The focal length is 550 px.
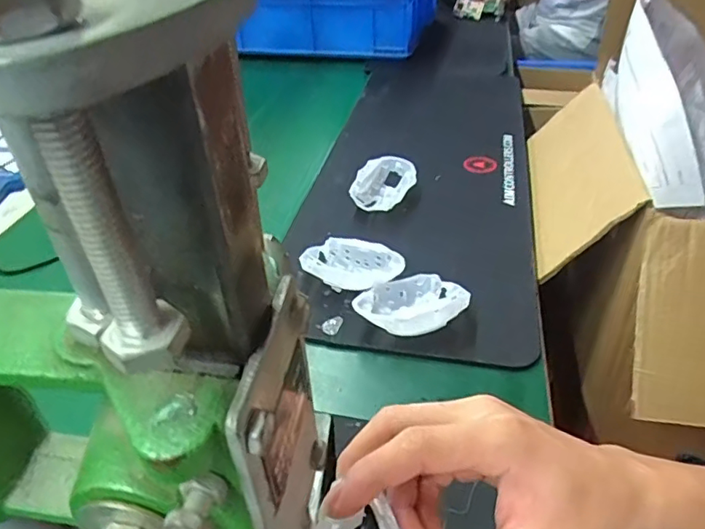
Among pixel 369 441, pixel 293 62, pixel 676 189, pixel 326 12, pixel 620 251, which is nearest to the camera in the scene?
pixel 369 441

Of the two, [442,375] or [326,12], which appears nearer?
[442,375]

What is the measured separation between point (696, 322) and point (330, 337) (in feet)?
1.19

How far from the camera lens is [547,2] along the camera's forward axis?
177.1cm

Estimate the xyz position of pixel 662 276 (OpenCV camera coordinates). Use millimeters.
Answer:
(301, 12, 534)

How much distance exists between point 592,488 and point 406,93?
35.91 inches

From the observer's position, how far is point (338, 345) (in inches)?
21.08

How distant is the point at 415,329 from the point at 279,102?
992 mm

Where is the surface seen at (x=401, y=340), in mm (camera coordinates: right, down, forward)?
(47, 73, 525)

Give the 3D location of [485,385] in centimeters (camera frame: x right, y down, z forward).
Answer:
(12.3, 11.1, 50.5)

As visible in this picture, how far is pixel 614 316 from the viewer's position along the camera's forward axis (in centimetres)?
61.5

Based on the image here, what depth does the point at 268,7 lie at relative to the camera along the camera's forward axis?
1.18 metres

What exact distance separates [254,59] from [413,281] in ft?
3.03

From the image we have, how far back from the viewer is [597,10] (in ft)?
6.41

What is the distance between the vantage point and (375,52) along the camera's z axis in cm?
118.8

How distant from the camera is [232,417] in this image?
0.392ft

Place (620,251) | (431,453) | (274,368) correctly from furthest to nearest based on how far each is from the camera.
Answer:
1. (620,251)
2. (431,453)
3. (274,368)

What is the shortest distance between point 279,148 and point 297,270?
0.90 m

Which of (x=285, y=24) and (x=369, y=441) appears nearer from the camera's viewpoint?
(x=369, y=441)

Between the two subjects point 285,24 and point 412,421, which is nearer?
point 412,421

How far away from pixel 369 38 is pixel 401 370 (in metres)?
0.86

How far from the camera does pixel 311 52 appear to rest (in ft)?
4.05

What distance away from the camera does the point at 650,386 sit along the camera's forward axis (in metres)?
0.54
